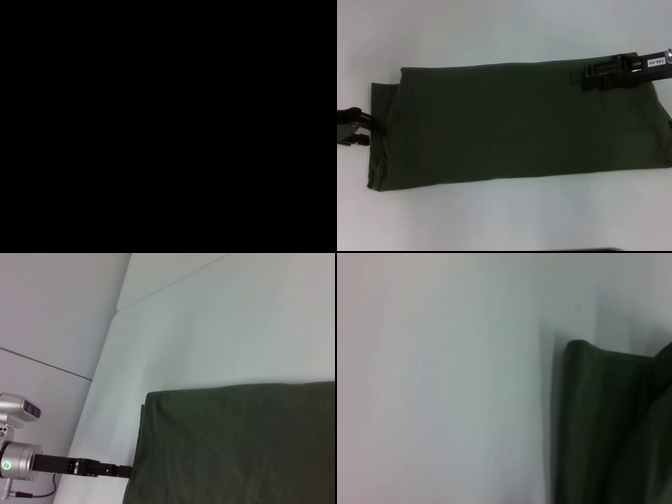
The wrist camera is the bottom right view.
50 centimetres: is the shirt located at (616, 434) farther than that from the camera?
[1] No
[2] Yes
[1] No

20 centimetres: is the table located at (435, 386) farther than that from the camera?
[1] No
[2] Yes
[1] No

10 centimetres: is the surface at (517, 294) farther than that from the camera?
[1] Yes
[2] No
[1] Yes

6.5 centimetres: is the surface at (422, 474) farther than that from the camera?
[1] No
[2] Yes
[2] Yes

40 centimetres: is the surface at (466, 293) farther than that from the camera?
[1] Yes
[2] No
[2] No

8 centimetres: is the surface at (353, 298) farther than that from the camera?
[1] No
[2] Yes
[2] Yes

